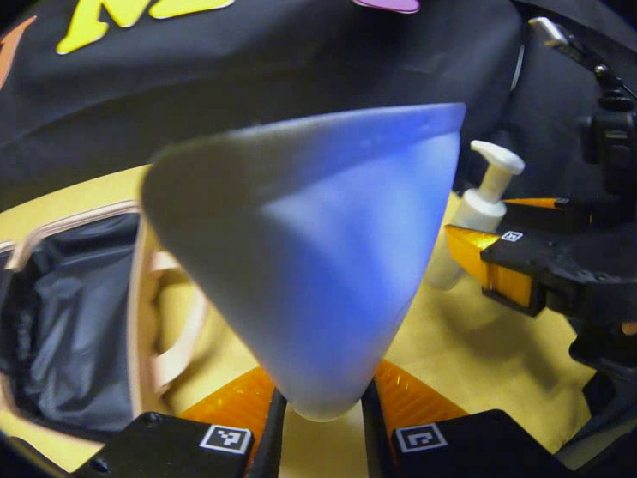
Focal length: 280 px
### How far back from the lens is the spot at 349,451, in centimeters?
16.2 cm

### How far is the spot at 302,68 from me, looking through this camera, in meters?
0.426 m

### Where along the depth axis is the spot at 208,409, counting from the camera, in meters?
0.081 m

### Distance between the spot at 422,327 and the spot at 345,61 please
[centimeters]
54.0 cm

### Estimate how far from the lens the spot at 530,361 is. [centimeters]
22.9 cm

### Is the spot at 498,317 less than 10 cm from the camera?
nope

